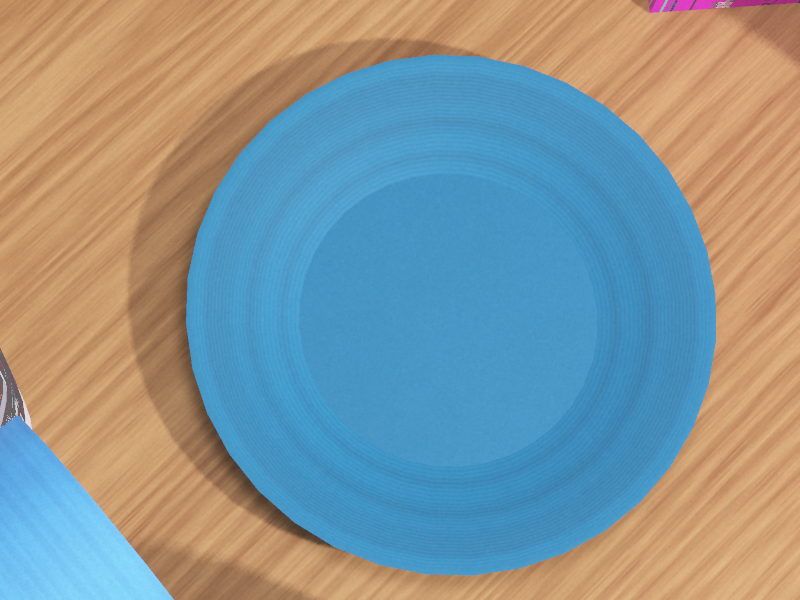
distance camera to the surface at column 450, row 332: 1016 millimeters
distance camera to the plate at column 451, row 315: 1018 millimeters
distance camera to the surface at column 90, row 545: 674 millimeters
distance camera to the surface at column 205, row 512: 996 millimeters
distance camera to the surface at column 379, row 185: 1027 millimeters
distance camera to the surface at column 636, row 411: 1005 millimeters
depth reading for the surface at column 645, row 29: 1055 millimeters
